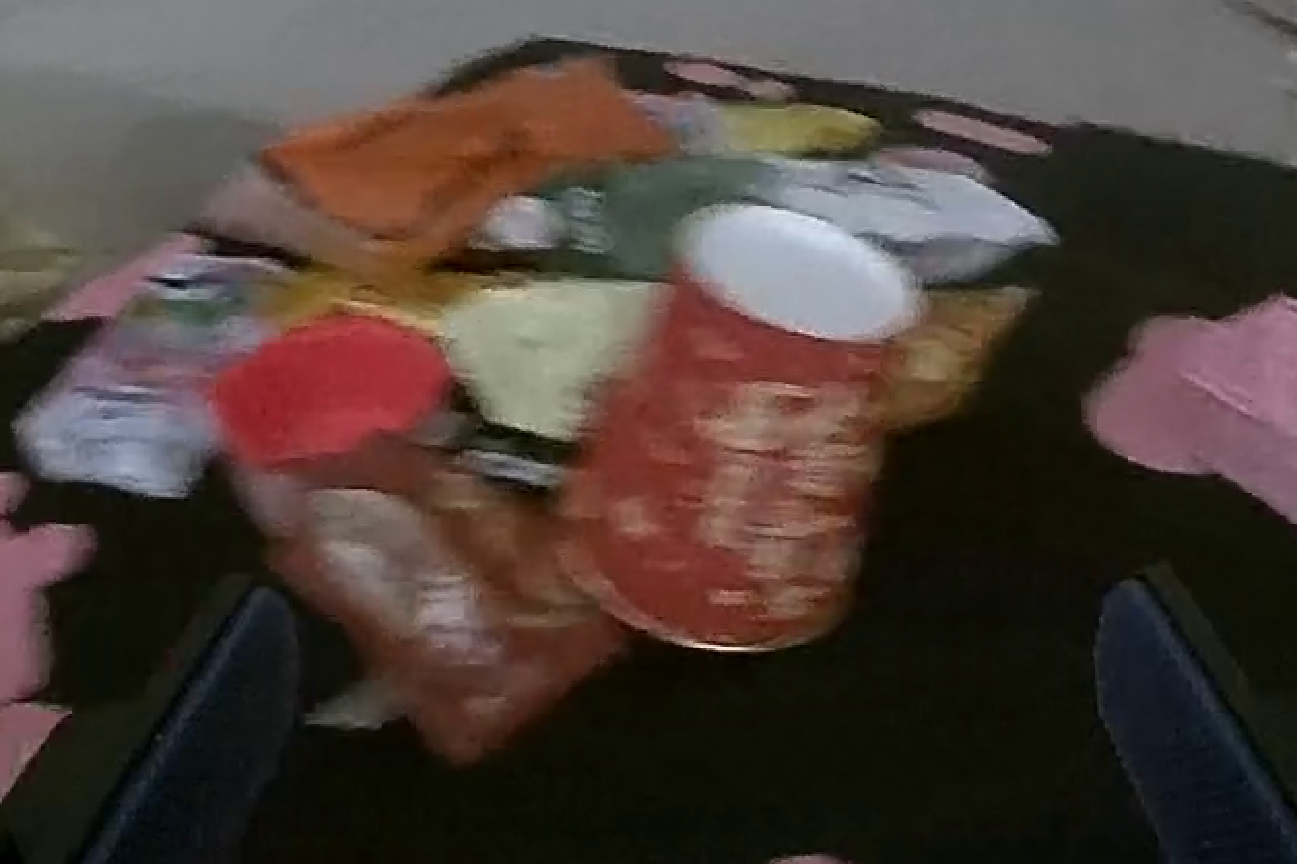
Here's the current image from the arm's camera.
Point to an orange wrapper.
(463,158)
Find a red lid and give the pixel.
(327,391)
